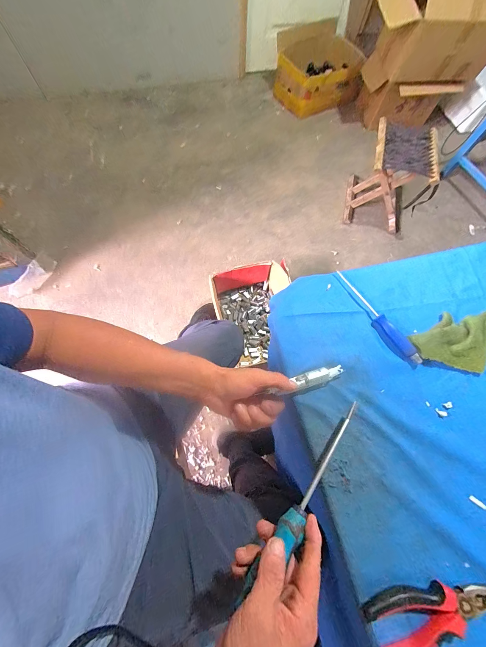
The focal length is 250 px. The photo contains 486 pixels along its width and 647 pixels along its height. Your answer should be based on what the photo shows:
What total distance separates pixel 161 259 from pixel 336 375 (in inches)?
40.66

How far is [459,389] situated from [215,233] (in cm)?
111.6

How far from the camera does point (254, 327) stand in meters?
1.029

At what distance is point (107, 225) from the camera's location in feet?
4.224

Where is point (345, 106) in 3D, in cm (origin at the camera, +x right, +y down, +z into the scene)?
(68.5, -144.9, 165.0)

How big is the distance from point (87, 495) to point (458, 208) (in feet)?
6.260

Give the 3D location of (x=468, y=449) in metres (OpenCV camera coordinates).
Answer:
(0.317, 0.176, 0.343)

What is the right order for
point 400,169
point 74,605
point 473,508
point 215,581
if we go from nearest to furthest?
point 74,605
point 473,508
point 215,581
point 400,169

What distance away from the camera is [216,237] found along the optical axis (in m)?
1.223

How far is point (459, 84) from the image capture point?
1.279 meters

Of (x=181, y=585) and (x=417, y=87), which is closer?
(x=181, y=585)

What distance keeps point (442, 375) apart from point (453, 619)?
281 millimetres

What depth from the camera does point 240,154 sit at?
140.3 cm

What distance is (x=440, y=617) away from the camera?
270 mm

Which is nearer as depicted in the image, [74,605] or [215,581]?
[74,605]

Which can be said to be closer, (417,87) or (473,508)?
(473,508)

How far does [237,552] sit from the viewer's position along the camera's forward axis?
0.860 ft

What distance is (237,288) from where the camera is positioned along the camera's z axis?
107.9 centimetres

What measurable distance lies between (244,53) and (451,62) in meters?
1.242

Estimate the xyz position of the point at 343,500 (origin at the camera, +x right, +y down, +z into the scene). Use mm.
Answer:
(130, 229, 317)

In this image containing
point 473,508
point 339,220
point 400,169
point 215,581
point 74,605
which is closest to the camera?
point 74,605

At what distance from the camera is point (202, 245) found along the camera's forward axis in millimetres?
1207

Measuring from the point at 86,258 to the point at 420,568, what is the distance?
1403 millimetres
